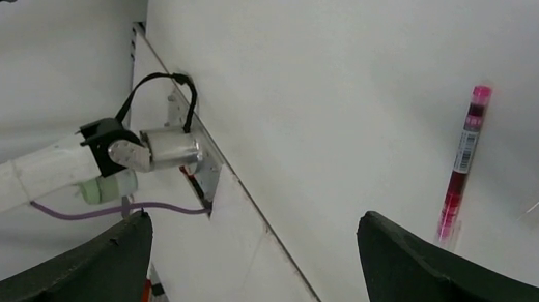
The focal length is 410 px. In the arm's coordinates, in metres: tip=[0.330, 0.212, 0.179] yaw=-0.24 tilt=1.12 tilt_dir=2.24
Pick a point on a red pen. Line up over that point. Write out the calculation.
Red pen: pixel (481, 93)
Spot straight below the gripper: (522, 150)
Offset right in the image ≈ -0.027 m
Offset up in the image ≈ 0.032 m
Image right, in the arm's axes = (cos(yaw), sin(yaw)) = (cos(-0.24), sin(-0.24)) = (0.971, -0.238)
Image up, in the arm's axes = (-sin(yaw), cos(yaw)) = (0.238, 0.971)
Move = offset right × image right + offset up × image up = -0.027 × (0.971, -0.238) + 0.032 × (0.238, 0.971) = (-0.019, 0.037) m
Goal = tip + move = (0.330, 0.212) + (-0.019, 0.037) = (0.311, 0.249) m
Distance to move = √((-0.019)² + 0.037²) = 0.042 m
Lined up before the move (within 0.02 m)? 0.042 ≥ 0.02, so no
